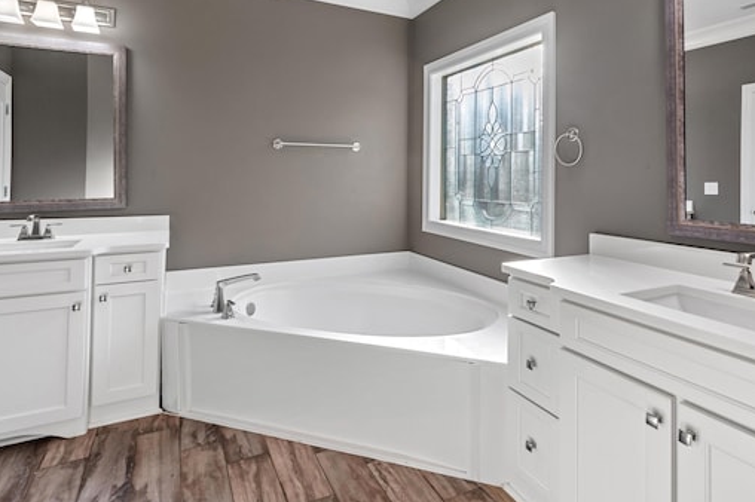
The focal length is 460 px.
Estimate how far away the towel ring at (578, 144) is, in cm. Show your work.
Opposite edges: (569, 127), (569, 167)
True span ≈ 18.8 cm
Span in pixels = 167 − 127 = 40 px
Distance = focal length × true span ÷ span in pixels = 460 × 18.8 ÷ 40 = 216.2 cm
